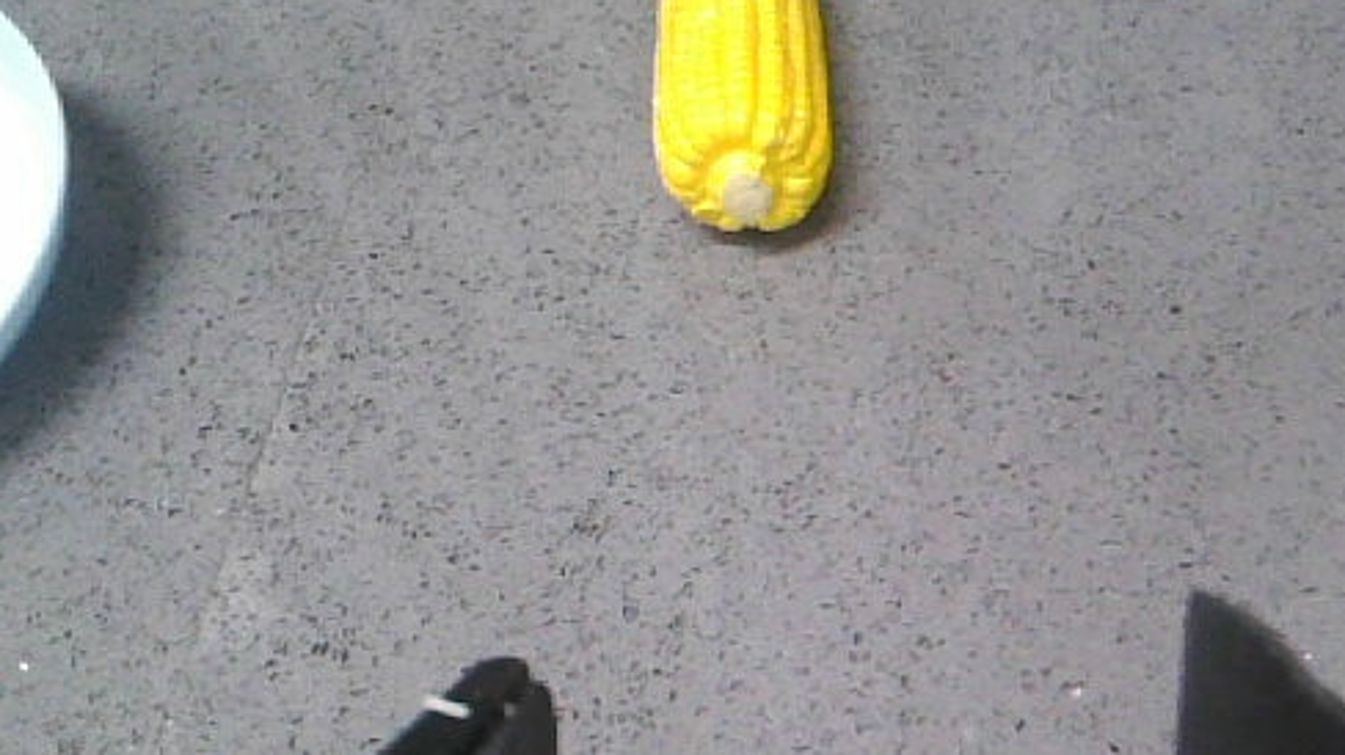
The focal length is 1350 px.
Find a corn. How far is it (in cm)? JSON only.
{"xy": [742, 125], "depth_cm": 35.8}
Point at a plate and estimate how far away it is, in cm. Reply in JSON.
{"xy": [20, 133], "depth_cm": 40.2}
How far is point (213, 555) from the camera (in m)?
0.33
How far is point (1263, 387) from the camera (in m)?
0.36
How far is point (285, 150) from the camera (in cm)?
41.5
